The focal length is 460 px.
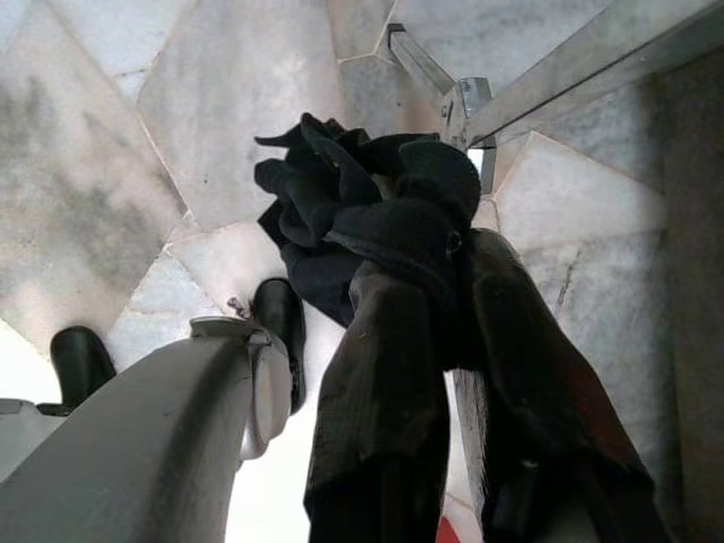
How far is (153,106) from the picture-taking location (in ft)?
2.066

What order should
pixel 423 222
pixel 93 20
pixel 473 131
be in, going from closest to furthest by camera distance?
pixel 423 222 < pixel 473 131 < pixel 93 20

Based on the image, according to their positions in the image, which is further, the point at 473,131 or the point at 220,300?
the point at 220,300

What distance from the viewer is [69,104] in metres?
0.622

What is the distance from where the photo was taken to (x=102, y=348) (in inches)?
25.57

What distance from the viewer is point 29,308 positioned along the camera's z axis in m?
0.642

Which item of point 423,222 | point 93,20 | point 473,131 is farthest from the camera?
point 93,20

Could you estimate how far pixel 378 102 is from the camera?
2.119 ft

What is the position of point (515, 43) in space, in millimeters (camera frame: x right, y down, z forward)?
(218, -317, 650)

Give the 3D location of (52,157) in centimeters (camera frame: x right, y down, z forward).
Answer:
(-42.6, -14.9, 62.7)

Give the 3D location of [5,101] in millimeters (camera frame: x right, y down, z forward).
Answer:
(-482, -222, 617)

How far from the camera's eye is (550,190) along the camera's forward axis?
681 mm

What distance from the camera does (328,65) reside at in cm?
63.7

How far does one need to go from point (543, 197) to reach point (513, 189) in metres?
0.049

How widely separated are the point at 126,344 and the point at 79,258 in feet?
0.449

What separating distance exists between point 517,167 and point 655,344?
357mm

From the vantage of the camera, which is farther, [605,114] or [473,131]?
[605,114]

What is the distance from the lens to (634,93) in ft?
2.214

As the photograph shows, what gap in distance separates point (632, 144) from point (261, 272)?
0.583 m

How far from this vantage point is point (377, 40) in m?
0.637

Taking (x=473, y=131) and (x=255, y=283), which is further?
(x=255, y=283)

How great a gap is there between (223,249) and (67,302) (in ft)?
0.762

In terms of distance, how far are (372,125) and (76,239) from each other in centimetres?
44.6
